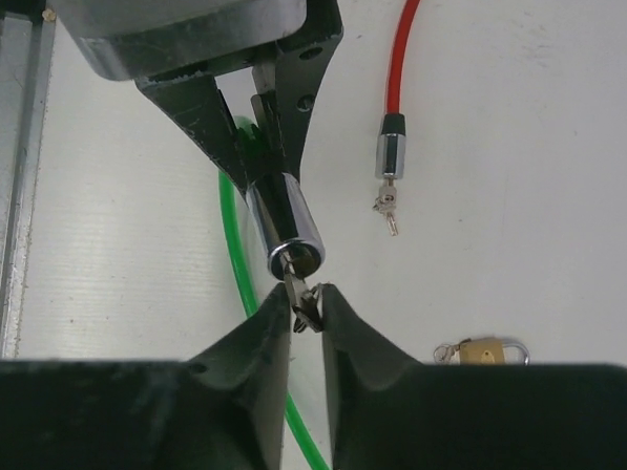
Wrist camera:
Measured from the camera, pixel column 58, row 252 is 349 mm away.
Pixel column 12, row 20 lies at roughly 351 mm from the camera.
The camera's distance to pixel column 451, row 152 comes out to 417 mm.
From the camera's viewpoint, the farther of pixel column 260, row 145 and pixel column 55, row 464 is pixel column 260, row 145.
Measured from the camera, pixel column 307, row 19 is 119 mm away.
The camera depth at pixel column 446, row 328 is 410 mm.
